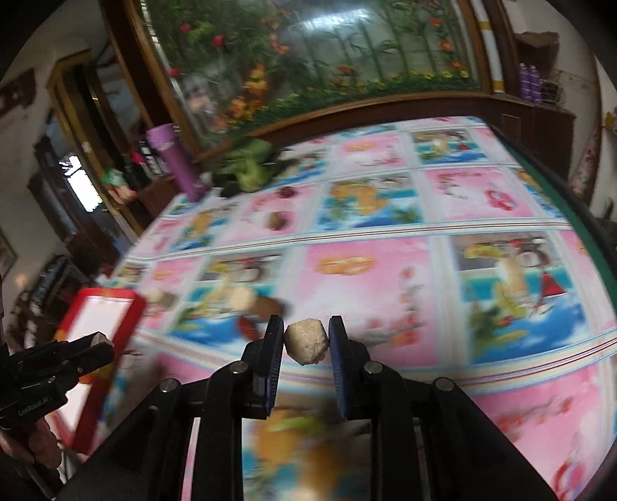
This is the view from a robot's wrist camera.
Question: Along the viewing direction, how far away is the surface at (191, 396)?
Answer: 0.065m

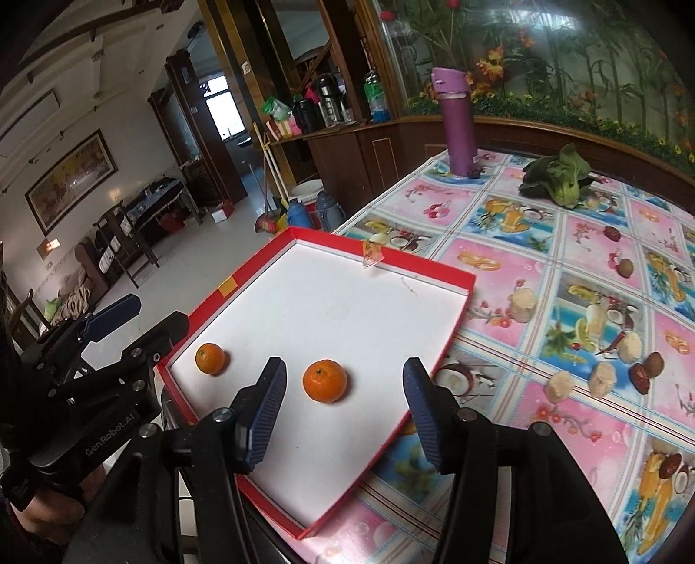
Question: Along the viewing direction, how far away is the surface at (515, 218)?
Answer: 0.314m

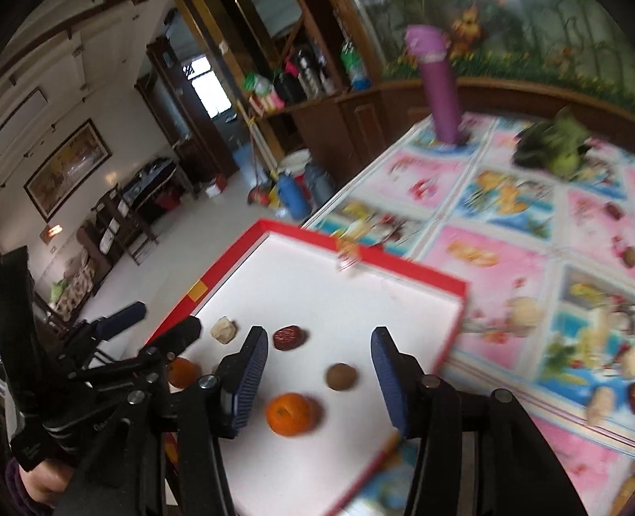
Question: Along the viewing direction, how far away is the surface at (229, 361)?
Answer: 0.089m

